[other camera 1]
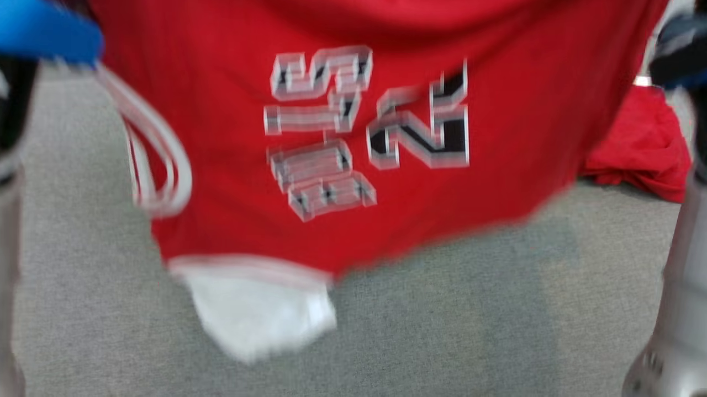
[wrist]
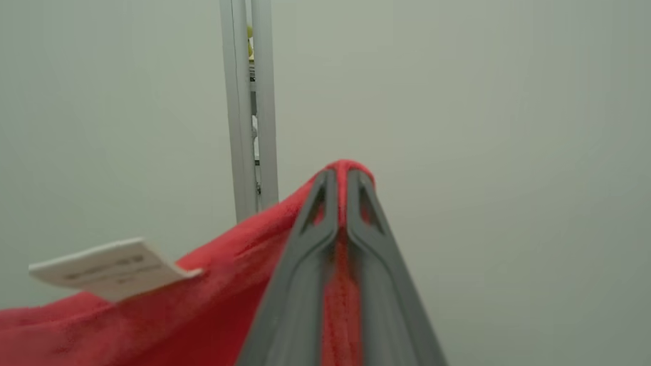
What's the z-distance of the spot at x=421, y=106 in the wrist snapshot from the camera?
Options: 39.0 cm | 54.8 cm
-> 54.8 cm
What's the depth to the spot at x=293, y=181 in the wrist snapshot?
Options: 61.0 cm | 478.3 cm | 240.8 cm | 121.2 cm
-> 61.0 cm
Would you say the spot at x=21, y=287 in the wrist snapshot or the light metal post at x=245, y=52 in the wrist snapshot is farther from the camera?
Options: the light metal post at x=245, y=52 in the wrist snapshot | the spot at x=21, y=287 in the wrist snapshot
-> the spot at x=21, y=287 in the wrist snapshot
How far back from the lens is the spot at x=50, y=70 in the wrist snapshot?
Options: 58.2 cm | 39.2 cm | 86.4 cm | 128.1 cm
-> 58.2 cm
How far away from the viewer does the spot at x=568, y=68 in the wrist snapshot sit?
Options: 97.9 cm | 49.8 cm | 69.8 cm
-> 49.8 cm
